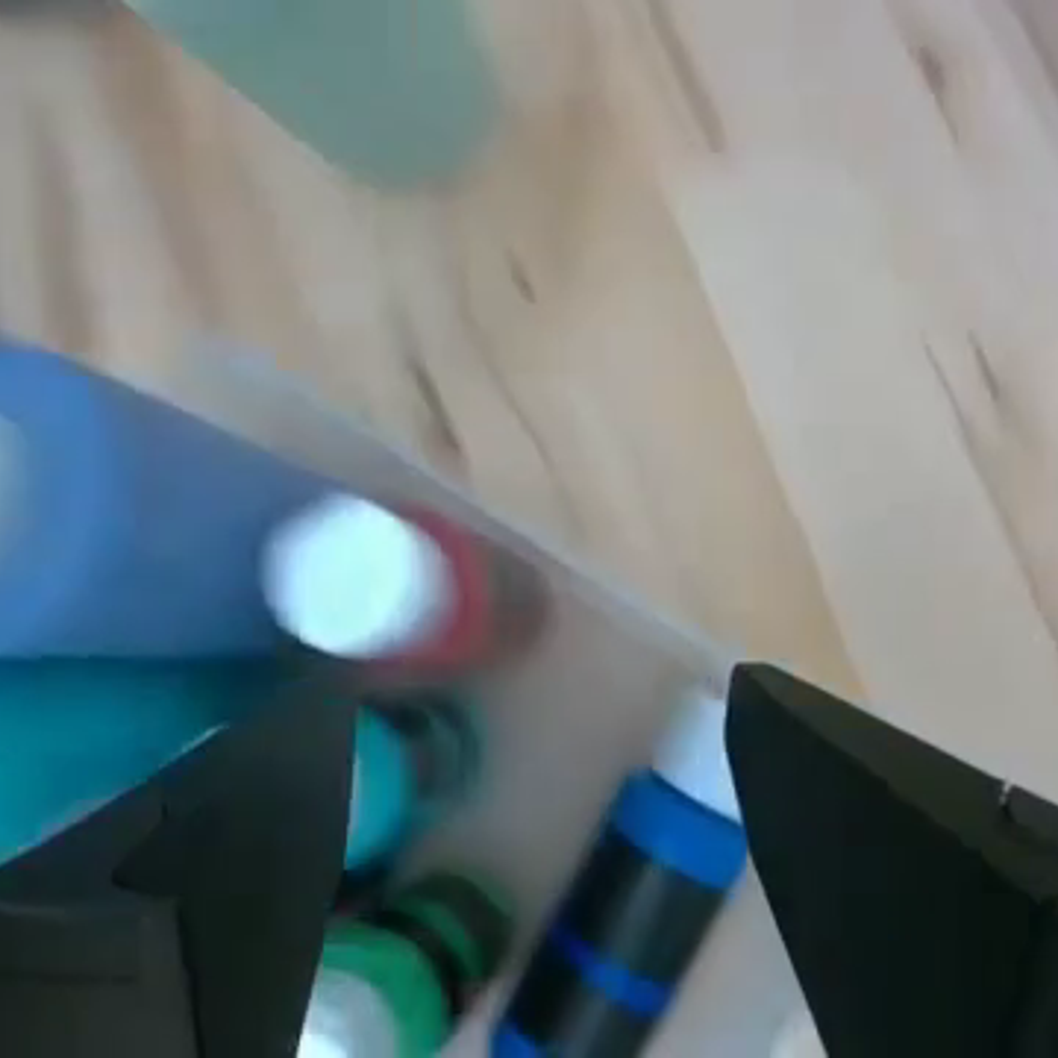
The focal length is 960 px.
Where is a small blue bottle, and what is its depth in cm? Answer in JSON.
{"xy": [662, 865], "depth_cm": 20.0}
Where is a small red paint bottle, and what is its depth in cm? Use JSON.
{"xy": [395, 589], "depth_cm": 16.4}
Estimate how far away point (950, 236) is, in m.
0.24
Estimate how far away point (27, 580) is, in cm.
14.5
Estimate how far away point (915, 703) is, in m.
0.23
